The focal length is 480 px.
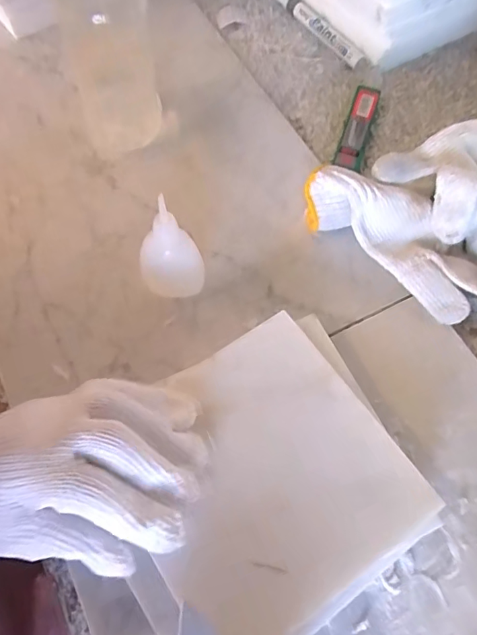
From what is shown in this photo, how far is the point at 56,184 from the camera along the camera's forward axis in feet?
1.355

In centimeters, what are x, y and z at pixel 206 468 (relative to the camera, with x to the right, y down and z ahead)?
(-1.9, 8.7, 27.4)

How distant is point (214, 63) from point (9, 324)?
32.3cm

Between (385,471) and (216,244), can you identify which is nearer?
(385,471)

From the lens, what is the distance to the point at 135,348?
1.126 feet

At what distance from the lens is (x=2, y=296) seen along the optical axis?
1.168 feet

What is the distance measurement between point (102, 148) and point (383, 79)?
0.921ft

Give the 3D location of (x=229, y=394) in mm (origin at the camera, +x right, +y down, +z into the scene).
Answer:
(-6, 48, 298)

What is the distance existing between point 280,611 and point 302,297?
209mm

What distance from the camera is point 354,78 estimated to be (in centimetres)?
48.4

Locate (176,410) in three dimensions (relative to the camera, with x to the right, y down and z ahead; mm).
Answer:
(-37, 56, 284)

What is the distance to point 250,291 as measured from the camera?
0.369 metres

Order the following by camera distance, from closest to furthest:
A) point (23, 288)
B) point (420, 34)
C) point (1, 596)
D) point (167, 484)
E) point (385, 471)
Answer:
point (167, 484)
point (385, 471)
point (1, 596)
point (23, 288)
point (420, 34)

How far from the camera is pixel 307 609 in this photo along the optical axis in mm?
250

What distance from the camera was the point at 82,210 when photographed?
15.74 inches

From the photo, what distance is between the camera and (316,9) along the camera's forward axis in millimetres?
513

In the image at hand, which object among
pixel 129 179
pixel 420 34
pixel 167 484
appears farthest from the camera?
pixel 420 34

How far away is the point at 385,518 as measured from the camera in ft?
0.883

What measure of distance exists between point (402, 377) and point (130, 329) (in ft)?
0.644

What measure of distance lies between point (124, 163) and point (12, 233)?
0.111m

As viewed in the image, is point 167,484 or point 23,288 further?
point 23,288

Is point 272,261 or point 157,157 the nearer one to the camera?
point 272,261

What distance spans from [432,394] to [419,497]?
0.083 meters
